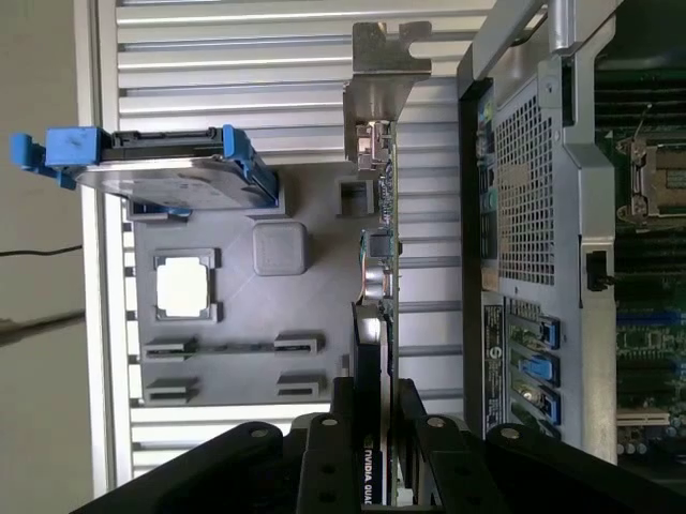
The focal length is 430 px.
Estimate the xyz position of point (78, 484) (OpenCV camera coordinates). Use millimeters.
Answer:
(-771, 650, 1218)

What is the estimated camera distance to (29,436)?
4.018ft

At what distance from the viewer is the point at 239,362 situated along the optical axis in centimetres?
37.0

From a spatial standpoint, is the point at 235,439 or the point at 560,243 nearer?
the point at 235,439

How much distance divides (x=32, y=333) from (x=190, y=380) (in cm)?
30.2

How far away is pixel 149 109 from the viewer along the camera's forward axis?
0.374 meters

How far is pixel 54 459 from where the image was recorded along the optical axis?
4.003 ft

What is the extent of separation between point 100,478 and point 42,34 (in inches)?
53.32

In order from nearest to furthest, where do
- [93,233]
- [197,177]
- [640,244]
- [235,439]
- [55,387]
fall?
[235,439] < [197,177] < [640,244] < [93,233] < [55,387]

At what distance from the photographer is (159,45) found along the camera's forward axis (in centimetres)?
37.4

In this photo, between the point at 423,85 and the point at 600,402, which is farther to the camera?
the point at 423,85

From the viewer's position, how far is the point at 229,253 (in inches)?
14.47

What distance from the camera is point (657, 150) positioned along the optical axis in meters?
0.346

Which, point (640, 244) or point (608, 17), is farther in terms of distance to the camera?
point (640, 244)

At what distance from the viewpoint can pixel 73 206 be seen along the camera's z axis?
120.8cm

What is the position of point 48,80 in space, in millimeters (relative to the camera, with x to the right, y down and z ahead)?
(-855, -524, 1214)

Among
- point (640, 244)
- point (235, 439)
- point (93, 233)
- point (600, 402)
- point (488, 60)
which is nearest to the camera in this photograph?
point (235, 439)

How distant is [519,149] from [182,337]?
12.04 inches

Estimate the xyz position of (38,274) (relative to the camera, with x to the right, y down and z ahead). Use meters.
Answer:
(-0.889, 0.038, 1.219)

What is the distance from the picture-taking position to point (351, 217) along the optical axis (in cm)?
36.4

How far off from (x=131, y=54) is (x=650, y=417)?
54.0 cm

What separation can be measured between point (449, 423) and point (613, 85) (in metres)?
0.357

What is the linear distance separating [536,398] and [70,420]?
137.4 cm
